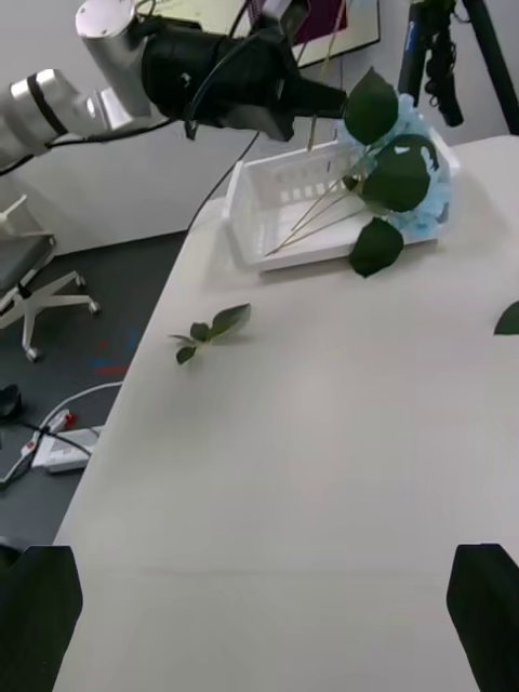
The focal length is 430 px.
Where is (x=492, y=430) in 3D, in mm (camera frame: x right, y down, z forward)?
(239, 84, 423)

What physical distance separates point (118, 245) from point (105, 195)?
0.374 m

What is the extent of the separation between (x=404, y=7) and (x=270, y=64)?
1.937m

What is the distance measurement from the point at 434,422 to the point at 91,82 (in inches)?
94.49

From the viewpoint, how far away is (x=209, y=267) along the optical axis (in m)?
0.821

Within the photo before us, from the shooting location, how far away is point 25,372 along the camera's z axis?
6.739ft

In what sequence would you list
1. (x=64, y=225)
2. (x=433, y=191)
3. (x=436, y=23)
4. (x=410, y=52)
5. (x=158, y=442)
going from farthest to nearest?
(x=64, y=225) → (x=410, y=52) → (x=436, y=23) → (x=433, y=191) → (x=158, y=442)

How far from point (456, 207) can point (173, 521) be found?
0.591m

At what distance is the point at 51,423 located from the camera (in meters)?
1.685

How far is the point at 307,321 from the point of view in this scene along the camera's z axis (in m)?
0.624

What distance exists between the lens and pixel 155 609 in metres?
0.386

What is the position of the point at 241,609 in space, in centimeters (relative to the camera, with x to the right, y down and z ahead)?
(-1.1, 22.8, 36.6)

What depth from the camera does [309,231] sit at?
798mm

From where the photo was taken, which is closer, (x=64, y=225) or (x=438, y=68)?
(x=438, y=68)

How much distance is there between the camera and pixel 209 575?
0.395 meters

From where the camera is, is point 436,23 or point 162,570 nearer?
point 162,570

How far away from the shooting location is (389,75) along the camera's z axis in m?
1.967

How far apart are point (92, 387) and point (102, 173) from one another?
135.2 centimetres

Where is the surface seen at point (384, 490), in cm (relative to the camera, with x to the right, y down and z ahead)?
(12.6, 13.8, 40.9)

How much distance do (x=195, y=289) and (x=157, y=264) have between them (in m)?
1.839

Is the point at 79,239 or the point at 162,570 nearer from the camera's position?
the point at 162,570

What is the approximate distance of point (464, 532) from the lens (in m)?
0.363

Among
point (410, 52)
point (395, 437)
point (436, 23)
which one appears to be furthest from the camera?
point (410, 52)
